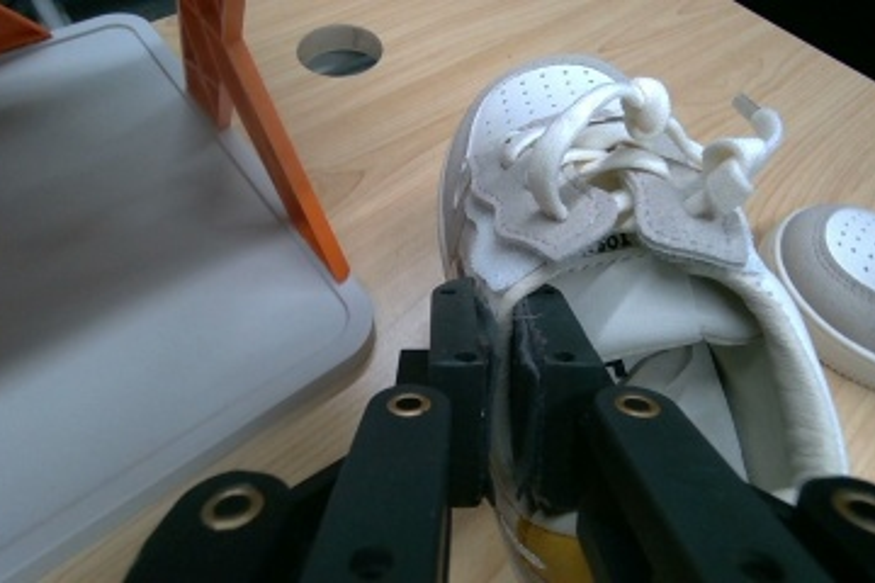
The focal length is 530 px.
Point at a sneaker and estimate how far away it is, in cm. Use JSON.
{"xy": [864, 265], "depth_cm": 19.6}
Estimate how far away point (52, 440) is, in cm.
17.7
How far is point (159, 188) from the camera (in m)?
0.234
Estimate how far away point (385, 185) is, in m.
0.253
